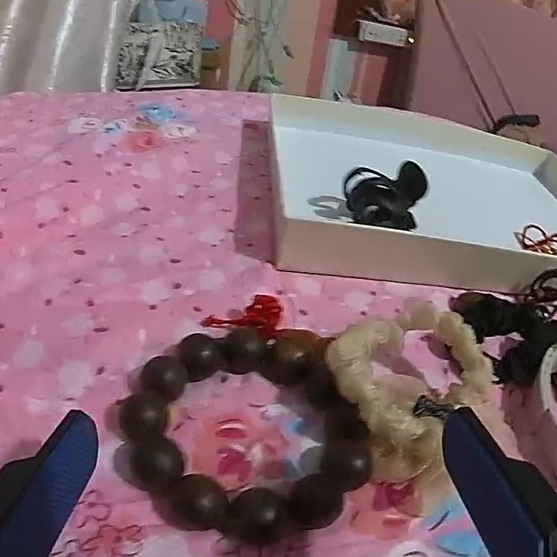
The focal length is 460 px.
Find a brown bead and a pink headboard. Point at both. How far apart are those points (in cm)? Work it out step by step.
Brown bead: at (162, 375), depth ≈ 16.8 cm
Pink headboard: at (488, 56), depth ≈ 115.2 cm
Difference across the image ≈ 103.6 cm
Depth difference = 115.2 - 16.8 = 98.4 cm
Straight-line distance = sqrt(difference across the image^2 + depth difference^2) = sqrt(103.6^2 + 98.4^2) = 142.9 cm
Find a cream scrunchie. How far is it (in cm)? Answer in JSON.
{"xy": [406, 442], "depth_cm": 15.0}
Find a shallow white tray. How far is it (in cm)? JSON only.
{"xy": [488, 184], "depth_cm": 40.2}
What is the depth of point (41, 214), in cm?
24.4
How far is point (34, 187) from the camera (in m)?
0.26
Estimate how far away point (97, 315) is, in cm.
20.4
